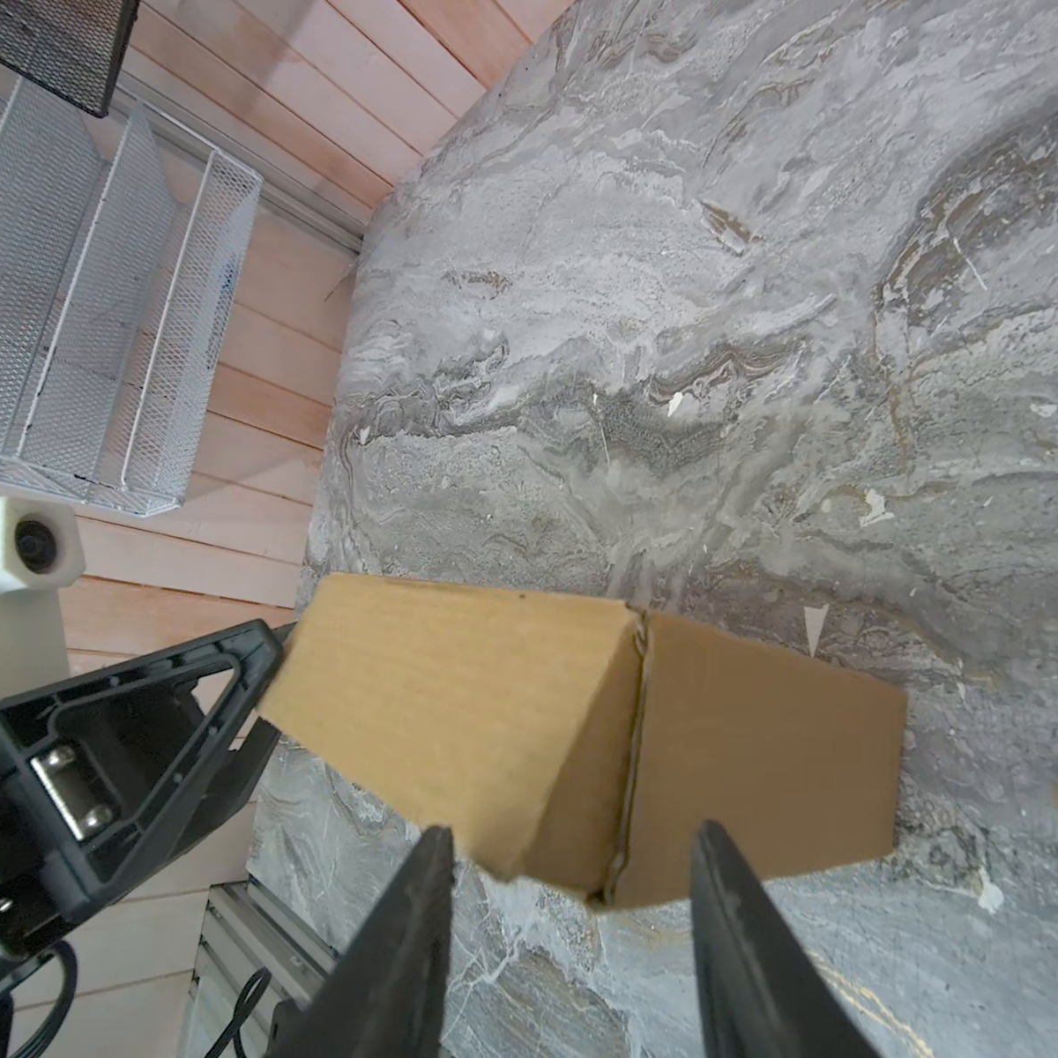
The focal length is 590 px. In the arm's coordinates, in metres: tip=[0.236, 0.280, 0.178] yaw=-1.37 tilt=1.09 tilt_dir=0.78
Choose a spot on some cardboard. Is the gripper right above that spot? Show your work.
Cardboard: pixel (566, 725)
Going straight down, the gripper lands at: (597, 849)
Gap right in the image ≈ -0.003 m
Gap up in the image ≈ 0.018 m
Image right, in the arm's axes = (cos(yaw), sin(yaw)) = (cos(-1.37), sin(-1.37)) = (0.199, -0.980)
Image up, in the arm's axes = (-sin(yaw), cos(yaw)) = (0.980, 0.199)
Move = gap right × image right + gap up × image up = -0.003 × (0.199, -0.980) + 0.018 × (0.980, 0.199) = (0.017, 0.007) m
New position = tip + move = (0.236, 0.280) + (0.017, 0.007) = (0.253, 0.287) m
Distance to move = √(0.017² + 0.007²) = 0.018 m
Lined up (within 0.02 m)? 0.018 < 0.02, so yes
